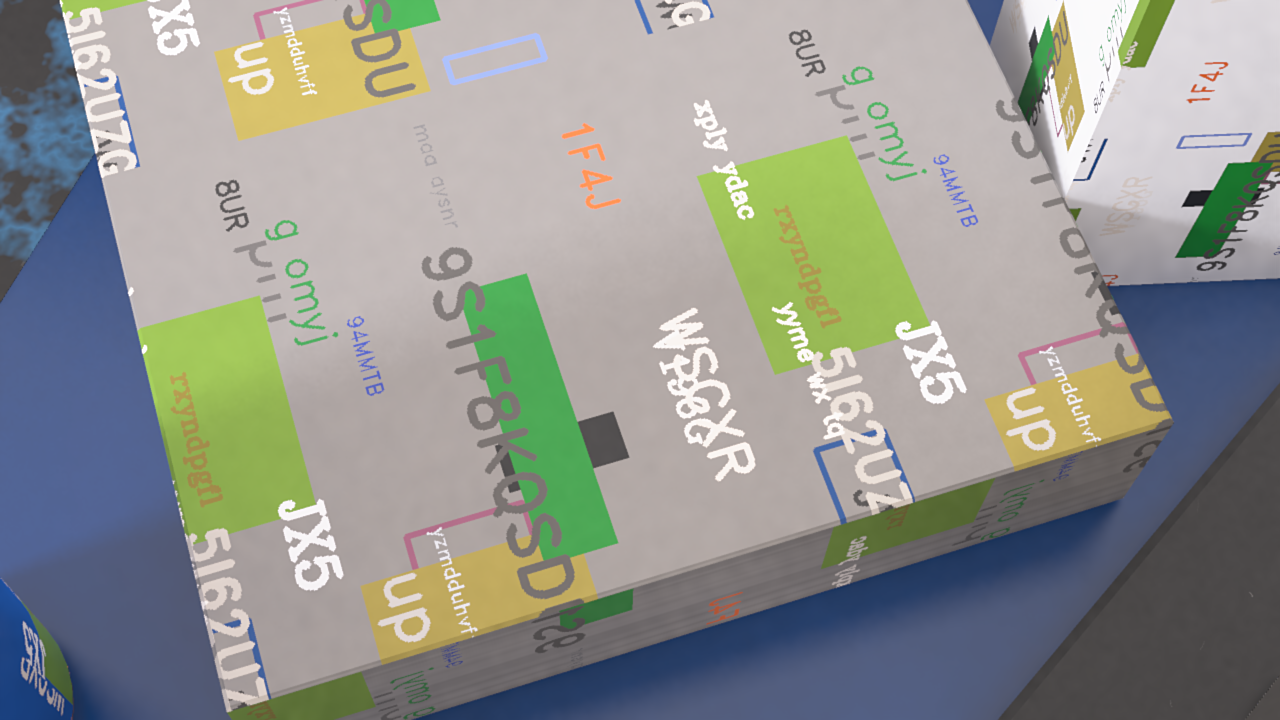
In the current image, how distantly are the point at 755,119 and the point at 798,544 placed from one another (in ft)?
0.305

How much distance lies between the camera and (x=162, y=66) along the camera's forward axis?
15.56 inches

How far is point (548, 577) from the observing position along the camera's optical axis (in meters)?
0.347

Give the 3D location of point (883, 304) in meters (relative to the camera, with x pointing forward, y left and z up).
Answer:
(0.373, -0.049, 0.011)

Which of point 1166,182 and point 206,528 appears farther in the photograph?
point 1166,182

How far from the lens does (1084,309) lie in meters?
0.373

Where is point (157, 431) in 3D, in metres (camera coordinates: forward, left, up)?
(0.404, 0.105, -0.015)

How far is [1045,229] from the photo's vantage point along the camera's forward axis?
1.251 feet

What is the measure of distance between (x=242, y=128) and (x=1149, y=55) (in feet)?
0.599

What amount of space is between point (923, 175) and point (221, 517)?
15.7cm

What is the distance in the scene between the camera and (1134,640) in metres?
0.375

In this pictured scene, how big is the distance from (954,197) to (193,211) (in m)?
0.156

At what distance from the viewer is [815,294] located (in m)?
0.374

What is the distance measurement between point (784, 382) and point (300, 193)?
0.107m

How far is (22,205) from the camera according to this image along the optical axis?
1.404 feet

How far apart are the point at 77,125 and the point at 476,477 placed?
0.151 metres

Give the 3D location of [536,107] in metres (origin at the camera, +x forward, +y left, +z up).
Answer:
(0.392, 0.022, 0.053)

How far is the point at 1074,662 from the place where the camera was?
0.372 metres

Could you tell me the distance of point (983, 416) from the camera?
0.363m

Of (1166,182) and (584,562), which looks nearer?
(584,562)
